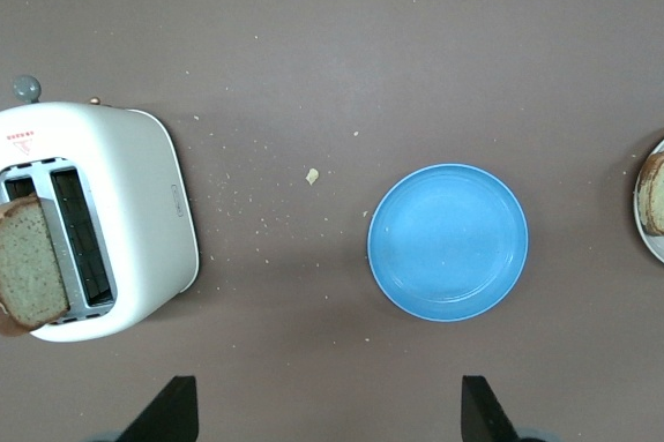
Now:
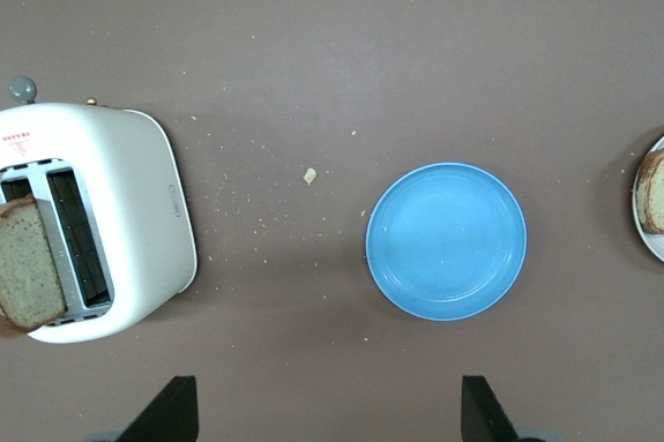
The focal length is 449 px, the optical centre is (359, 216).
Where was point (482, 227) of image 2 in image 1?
[483, 229]
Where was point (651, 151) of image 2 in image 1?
[653, 153]
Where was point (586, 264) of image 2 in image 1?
[587, 266]
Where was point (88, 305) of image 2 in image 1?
[90, 304]
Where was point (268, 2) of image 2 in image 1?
[271, 3]
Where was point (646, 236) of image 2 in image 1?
[647, 237]
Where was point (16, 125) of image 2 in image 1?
[20, 124]
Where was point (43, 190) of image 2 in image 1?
[46, 189]
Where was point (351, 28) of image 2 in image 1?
[354, 29]
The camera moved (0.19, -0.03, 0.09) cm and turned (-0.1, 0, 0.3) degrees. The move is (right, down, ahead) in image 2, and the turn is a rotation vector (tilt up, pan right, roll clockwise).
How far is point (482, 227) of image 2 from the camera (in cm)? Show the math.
Match in image 1: (483, 229)
Lens distortion: small
With the camera's turn undone = (483, 229) rotated by (0.1, 0, -0.3) degrees = (483, 228)
Parallax in x = 483 − 482 = 1 px, too small to triangulate
Depth ≈ 56.2 cm
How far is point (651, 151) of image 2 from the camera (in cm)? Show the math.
Match in image 1: (653, 153)
Lens distortion: small
With the camera's turn undone = (653, 153) rotated by (0.1, 0, -0.3) degrees = (653, 151)
Parallax in x = 653 − 651 = 2 px, too small to triangulate
Depth ≈ 54.3 cm
